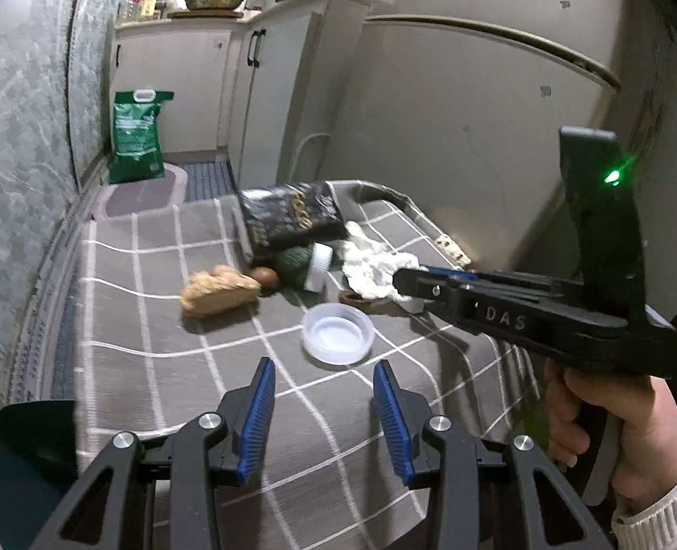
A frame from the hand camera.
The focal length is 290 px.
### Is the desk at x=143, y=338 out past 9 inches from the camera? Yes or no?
no

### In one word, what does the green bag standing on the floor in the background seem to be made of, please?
Plastic

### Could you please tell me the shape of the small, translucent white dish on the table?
Round and shallow

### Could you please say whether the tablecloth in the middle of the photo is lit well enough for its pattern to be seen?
Yes, clearly visible

